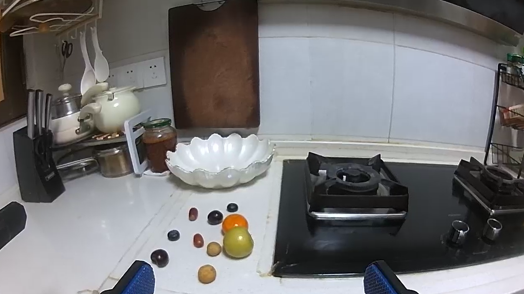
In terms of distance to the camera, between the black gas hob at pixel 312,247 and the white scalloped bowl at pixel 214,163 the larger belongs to the white scalloped bowl.
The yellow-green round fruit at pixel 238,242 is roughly 4.5 centimetres across.
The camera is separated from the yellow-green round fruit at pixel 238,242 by 37.2 centimetres.
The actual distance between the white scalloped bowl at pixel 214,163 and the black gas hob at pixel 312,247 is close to 42.3 centimetres.
